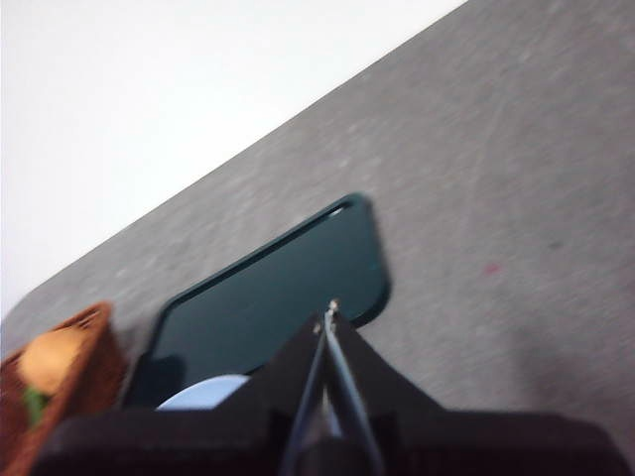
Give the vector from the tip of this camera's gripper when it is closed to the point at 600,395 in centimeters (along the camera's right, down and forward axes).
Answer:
(11.7, 3.9, 6.9)

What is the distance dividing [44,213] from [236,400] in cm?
94.6

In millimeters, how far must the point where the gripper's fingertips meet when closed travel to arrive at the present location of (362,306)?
188

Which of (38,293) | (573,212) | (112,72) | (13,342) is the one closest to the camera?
(573,212)

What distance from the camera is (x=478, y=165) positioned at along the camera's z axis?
358mm

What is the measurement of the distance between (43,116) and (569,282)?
832 mm

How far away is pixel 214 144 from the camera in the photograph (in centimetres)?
78.7

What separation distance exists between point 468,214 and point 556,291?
9.7 cm

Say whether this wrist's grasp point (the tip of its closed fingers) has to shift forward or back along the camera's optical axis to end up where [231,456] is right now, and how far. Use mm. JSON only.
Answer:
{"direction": "back", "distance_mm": 70}

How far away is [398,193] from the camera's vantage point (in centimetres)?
39.7

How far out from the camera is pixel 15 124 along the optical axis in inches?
30.22

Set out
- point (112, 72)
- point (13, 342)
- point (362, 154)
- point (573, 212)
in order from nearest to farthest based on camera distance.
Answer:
point (573, 212)
point (362, 154)
point (112, 72)
point (13, 342)

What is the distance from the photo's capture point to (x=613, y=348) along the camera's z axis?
20.3cm

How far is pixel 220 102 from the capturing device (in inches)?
29.44

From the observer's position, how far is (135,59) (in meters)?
0.710

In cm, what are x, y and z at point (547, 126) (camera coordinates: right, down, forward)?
(16.8, -8.4, 34.2)

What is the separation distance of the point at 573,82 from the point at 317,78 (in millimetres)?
443

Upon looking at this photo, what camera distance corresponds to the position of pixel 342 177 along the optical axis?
48.5 cm

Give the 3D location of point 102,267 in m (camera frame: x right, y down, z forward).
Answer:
(-0.384, 0.053, 0.775)

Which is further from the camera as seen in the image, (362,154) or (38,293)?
(38,293)

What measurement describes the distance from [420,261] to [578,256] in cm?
10.2

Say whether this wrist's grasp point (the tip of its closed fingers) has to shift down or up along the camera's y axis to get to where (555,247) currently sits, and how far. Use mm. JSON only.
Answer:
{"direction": "up", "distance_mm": 23}

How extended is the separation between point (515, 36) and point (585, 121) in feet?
0.688

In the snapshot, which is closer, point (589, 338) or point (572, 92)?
point (589, 338)

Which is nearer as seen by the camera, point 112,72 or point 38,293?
point 112,72

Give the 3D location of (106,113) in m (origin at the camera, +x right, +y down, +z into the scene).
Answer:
(-0.369, -0.208, 0.758)

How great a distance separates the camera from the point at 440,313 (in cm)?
27.6
